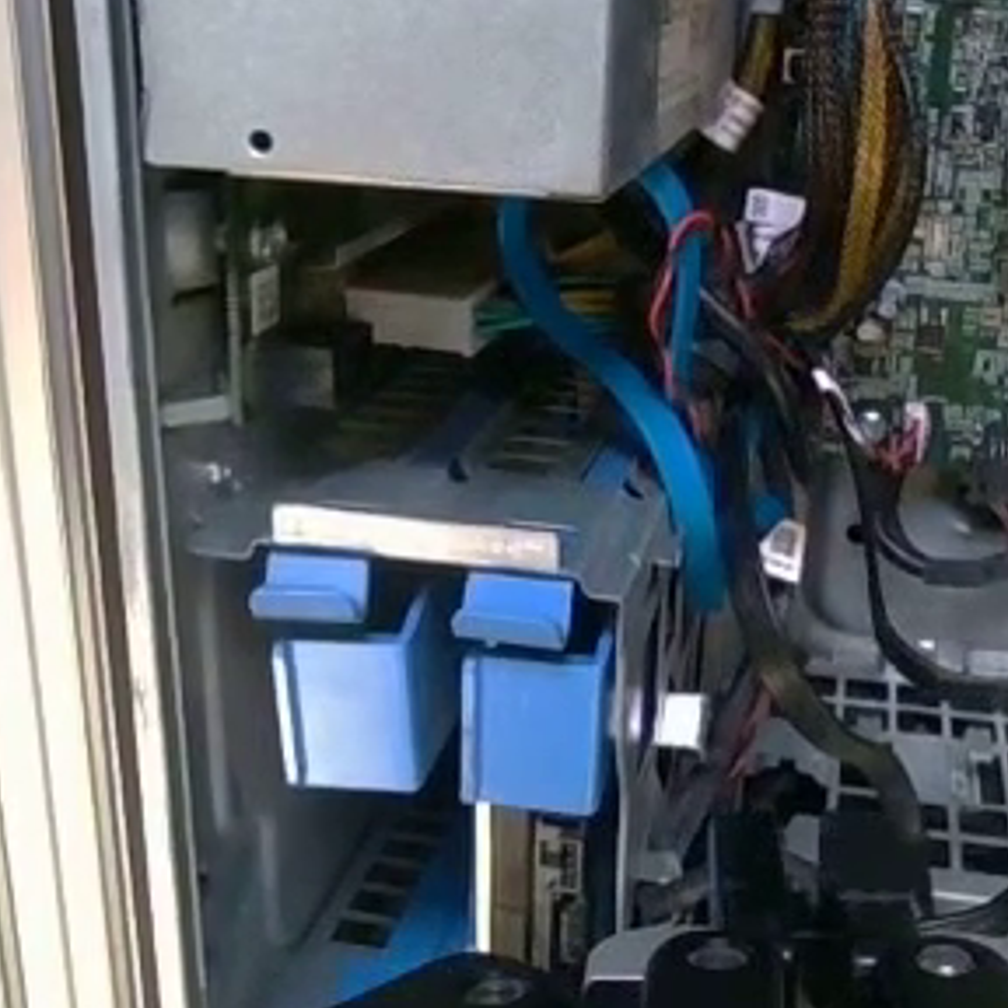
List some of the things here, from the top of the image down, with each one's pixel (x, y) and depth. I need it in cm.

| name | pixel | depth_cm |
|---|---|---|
| black cable | [789, 418] | 25.2 |
| blue plastic drive latch | [299, 589] | 20.3 |
| black cable | [771, 656] | 23.4 |
| blue plastic drive latch | [537, 673] | 20.8 |
| blue plastic drive latch | [358, 708] | 21.4 |

